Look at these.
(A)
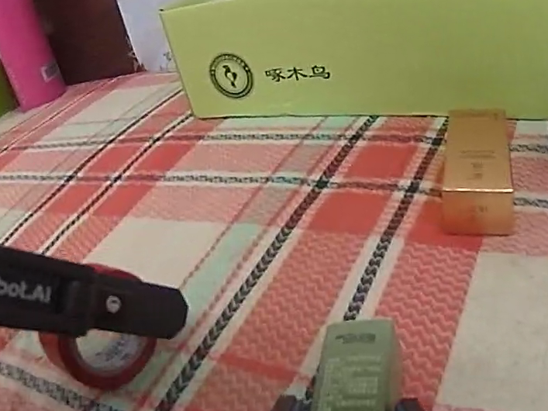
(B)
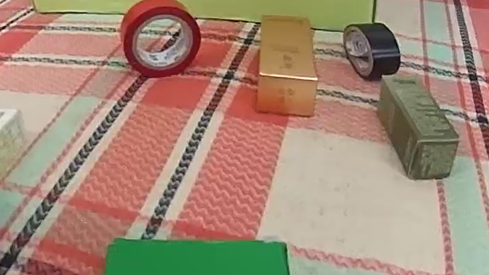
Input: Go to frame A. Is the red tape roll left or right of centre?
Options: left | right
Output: left
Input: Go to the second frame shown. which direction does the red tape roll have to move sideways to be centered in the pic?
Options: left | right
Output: right
